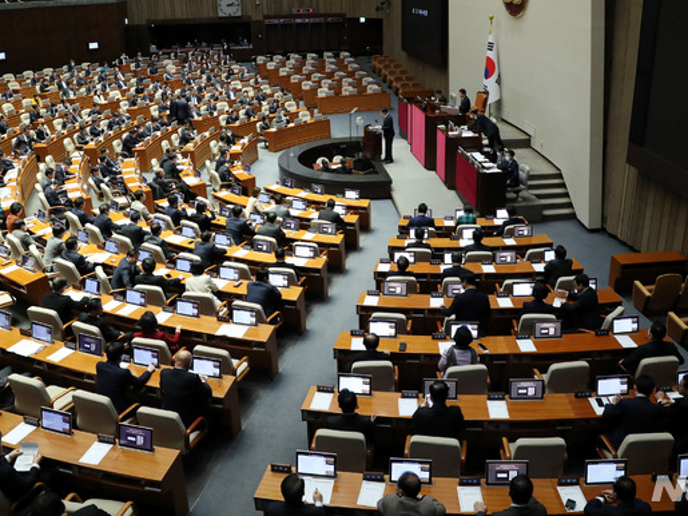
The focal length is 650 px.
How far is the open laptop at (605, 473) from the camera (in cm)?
535.9
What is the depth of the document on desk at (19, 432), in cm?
623.0
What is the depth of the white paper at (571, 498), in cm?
528.1
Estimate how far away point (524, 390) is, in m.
6.570
